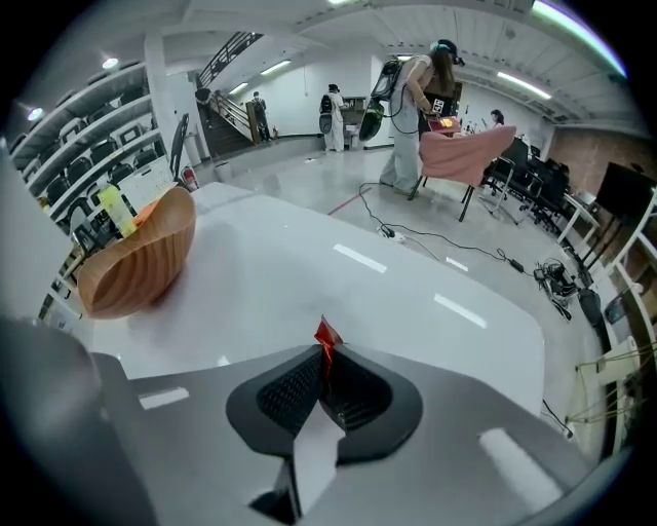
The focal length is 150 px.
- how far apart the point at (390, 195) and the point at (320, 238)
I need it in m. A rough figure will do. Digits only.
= 1.40
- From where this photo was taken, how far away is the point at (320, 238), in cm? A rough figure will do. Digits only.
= 22
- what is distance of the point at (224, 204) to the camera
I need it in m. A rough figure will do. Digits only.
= 0.33
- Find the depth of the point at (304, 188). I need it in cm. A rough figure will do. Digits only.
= 148
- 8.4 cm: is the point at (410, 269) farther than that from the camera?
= Yep
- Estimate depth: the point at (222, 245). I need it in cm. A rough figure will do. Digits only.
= 22
